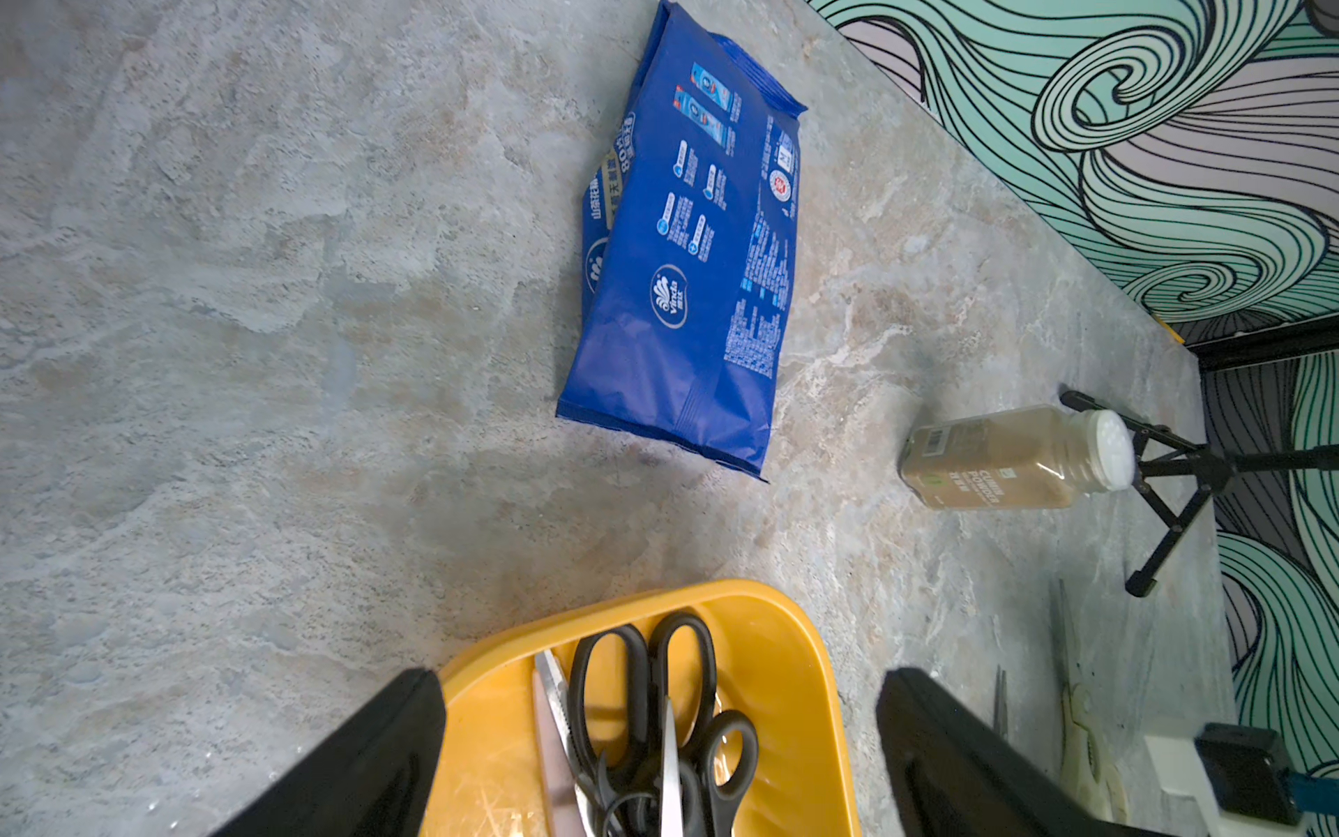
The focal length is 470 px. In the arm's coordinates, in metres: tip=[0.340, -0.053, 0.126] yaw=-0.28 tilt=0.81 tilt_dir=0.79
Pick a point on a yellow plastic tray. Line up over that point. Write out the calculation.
Yellow plastic tray: at (774, 667)
Going straight down, the gripper lands at: (534, 612)
Offset right in the picture ≈ 0.095 m
Offset up in the picture ≈ -0.023 m
Picture right, in the arm's axes = (cos(yaw), sin(yaw)) = (cos(-0.28), sin(-0.28)) = (0.961, -0.276)
Picture up, in the arm's axes = (-sin(yaw), cos(yaw)) = (0.276, 0.961)
Move = offset right · picture right + offset up · picture up = 0.095 · (0.961, -0.276) + (-0.023) · (0.276, 0.961) = (0.085, -0.048) m
Target = tip + move = (0.340, -0.053) + (0.085, -0.048) = (0.425, -0.101) m
Distance to move = √(0.085² + (-0.048)²) = 0.098 m
Already lined up (within 0.02 m)? 0.098 ≥ 0.02, so no
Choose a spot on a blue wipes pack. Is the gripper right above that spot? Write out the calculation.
Blue wipes pack: at (685, 283)
Going straight down, the gripper lands at: (534, 612)
Offset right in the picture ≈ 0.056 m
Offset up in the picture ≈ 0.139 m
Picture right, in the arm's axes = (cos(yaw), sin(yaw)) = (cos(-0.28), sin(-0.28)) = (0.961, -0.276)
Picture up, in the arm's axes = (-sin(yaw), cos(yaw)) = (0.276, 0.961)
Move = offset right · picture right + offset up · picture up = 0.056 · (0.961, -0.276) + 0.139 · (0.276, 0.961) = (0.092, 0.118) m
Target = tip + move = (0.340, -0.053) + (0.092, 0.118) = (0.432, 0.065) m
Distance to move = √(0.092² + 0.118²) = 0.150 m
Lined up (within 0.02 m)? 0.150 ≥ 0.02, so no
